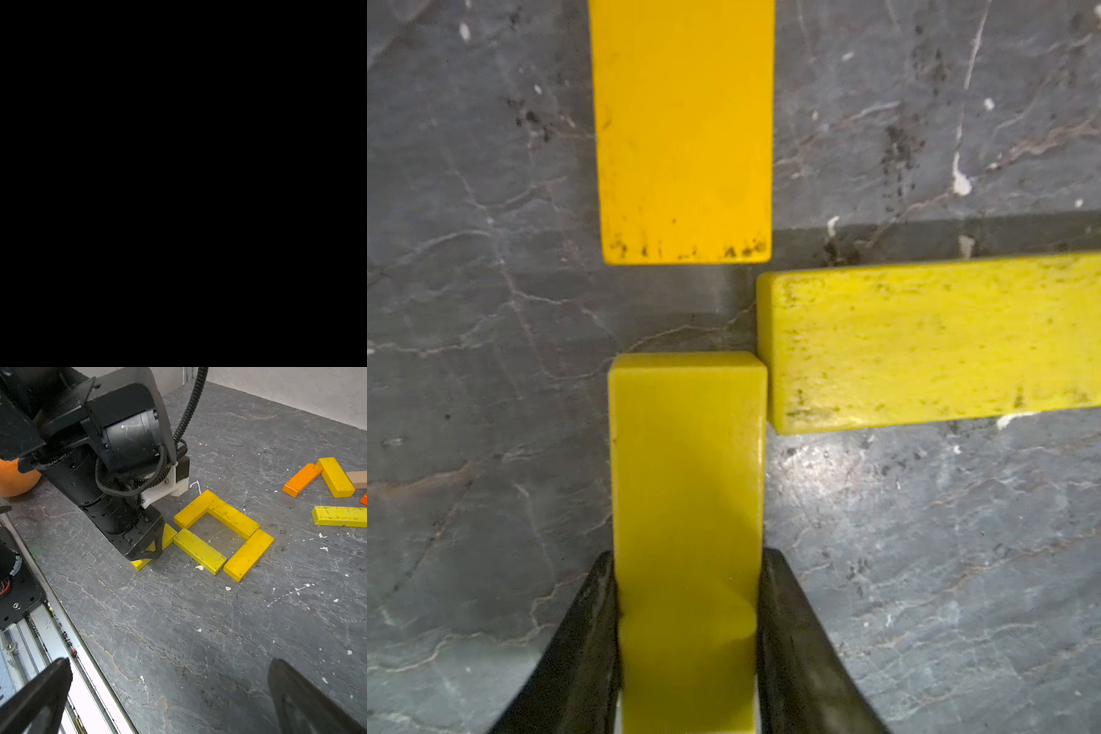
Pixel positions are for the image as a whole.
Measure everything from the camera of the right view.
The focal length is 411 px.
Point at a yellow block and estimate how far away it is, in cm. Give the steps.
Pixel: (686, 459)
Opposite edges: (614, 543), (761, 543)
Size in the image = 761 - 614 = 147 px
True size ≈ 2.8 cm
Distance = focal length * true size / size in the image = 411 * 2.8 / 147 = 7.8 cm
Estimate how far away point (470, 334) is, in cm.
8.5
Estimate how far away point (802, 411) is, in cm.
7.8
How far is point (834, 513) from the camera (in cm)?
9.8
